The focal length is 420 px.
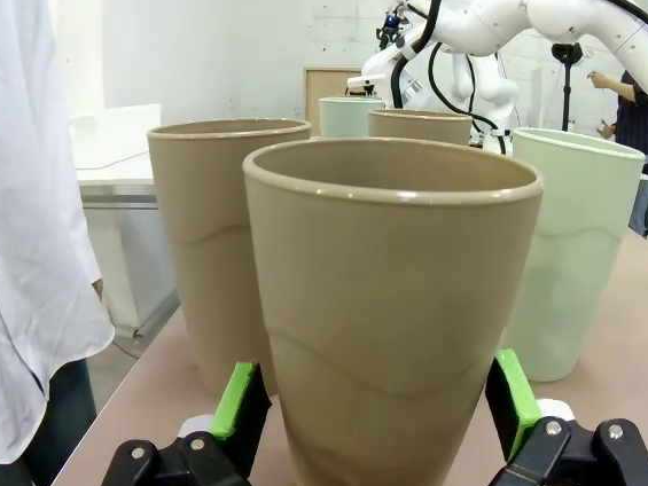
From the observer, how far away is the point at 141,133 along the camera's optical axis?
1.16 m

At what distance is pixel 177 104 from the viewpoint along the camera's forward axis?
87.14 inches

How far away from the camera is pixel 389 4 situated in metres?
2.95

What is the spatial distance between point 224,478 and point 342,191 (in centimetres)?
6.6

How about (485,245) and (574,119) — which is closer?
(485,245)

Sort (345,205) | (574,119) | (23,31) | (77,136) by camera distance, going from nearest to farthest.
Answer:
1. (345,205)
2. (23,31)
3. (77,136)
4. (574,119)

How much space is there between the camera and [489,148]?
1729 mm

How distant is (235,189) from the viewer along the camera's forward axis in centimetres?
18.7

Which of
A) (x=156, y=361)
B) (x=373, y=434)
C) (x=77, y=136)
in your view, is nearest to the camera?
(x=373, y=434)

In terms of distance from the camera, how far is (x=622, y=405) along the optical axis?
21.5 cm

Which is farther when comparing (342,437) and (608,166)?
(608,166)

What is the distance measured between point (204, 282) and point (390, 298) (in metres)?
0.15

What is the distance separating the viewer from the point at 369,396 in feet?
0.34

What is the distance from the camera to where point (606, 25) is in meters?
0.46

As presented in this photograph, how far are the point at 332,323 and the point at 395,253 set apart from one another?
25 millimetres

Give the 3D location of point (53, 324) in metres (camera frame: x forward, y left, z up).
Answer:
(0.375, 0.290, -0.088)

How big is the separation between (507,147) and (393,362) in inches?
72.28

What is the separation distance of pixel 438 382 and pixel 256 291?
0.13m

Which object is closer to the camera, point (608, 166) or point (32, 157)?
point (608, 166)

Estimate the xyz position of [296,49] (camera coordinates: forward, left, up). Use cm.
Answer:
(315.4, 23.1, 157.9)

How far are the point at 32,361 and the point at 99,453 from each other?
8.73 inches

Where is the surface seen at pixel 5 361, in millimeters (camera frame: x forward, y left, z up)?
(293, 295, -109)

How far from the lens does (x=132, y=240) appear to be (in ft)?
5.98
